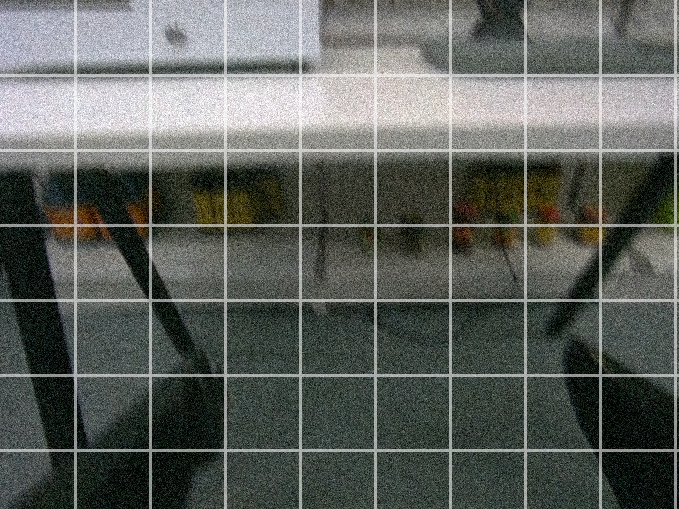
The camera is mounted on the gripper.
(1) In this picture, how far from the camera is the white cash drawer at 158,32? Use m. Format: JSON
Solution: {"answer_m": 0.5}
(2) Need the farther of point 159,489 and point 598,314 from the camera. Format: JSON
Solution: {"answer": "point 598,314"}
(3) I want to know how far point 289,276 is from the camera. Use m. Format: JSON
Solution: {"answer_m": 1.2}
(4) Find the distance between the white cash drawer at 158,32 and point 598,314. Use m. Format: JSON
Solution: {"answer_m": 1.4}
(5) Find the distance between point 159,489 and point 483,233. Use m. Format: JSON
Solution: {"answer_m": 1.4}
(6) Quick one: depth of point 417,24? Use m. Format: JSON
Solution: {"answer_m": 1.3}
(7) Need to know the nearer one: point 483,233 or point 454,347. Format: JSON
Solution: {"answer": "point 454,347"}
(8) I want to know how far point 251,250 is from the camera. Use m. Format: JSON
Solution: {"answer_m": 1.3}
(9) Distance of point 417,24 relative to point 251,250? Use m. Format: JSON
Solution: {"answer_m": 0.9}
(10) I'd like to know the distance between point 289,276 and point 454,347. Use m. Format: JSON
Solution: {"answer_m": 0.5}
